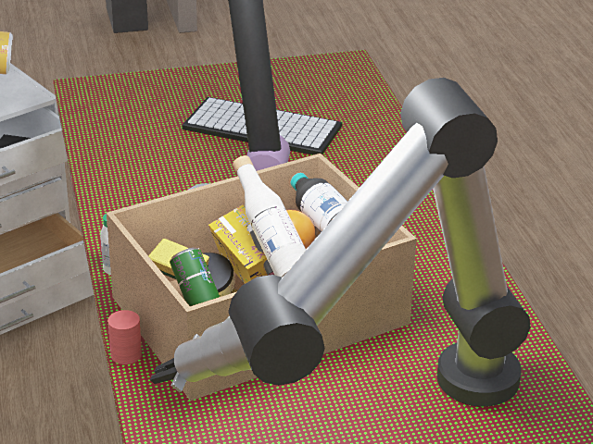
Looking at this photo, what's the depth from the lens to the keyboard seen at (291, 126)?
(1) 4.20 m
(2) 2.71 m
(2)

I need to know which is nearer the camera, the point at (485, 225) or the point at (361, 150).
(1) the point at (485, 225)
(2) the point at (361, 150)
(1)

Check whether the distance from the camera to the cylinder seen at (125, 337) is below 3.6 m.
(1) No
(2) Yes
(2)

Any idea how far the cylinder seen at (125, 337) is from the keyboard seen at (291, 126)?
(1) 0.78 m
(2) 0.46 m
(1)

